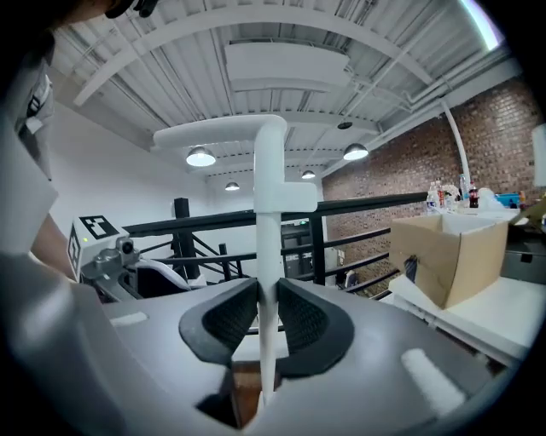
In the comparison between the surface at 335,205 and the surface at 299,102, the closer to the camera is the surface at 335,205.
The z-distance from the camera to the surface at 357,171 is 367 centimeters.
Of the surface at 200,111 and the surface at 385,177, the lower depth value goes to the surface at 200,111.
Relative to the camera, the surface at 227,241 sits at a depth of 566 centimeters.
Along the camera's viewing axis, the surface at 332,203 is 65 centimeters out.
